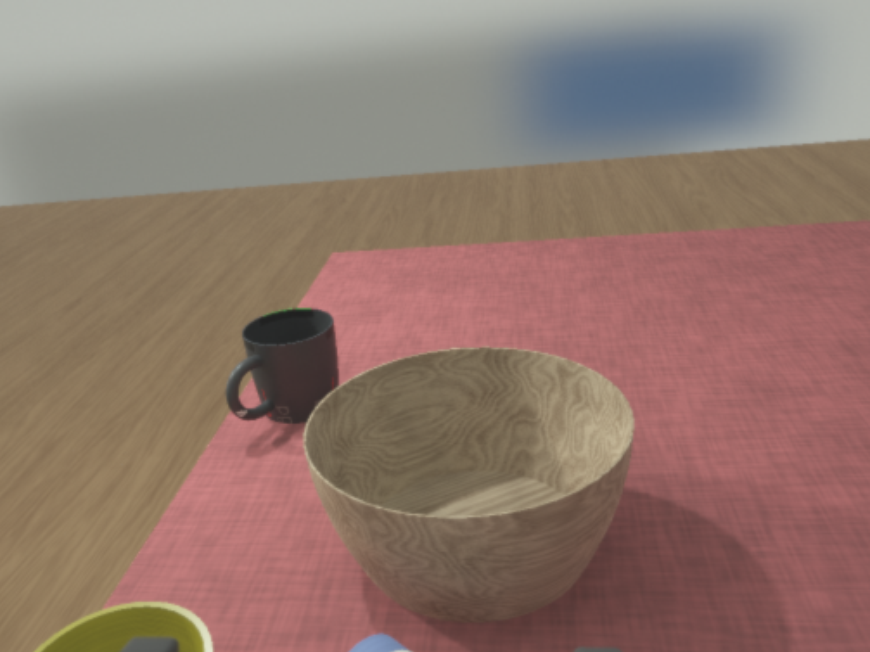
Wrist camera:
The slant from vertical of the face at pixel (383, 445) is 18°.
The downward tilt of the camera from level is 24°.
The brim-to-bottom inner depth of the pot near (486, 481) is 8.5cm.
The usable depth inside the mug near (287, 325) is 7.2cm.
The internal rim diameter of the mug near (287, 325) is 7.3cm.
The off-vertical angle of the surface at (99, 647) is 8°.
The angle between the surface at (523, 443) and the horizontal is 69°.
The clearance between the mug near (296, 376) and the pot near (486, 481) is 10.8cm.
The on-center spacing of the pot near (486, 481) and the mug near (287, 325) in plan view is 23.9cm.
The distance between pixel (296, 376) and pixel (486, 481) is 18.0cm.
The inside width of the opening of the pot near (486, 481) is 18.5cm.
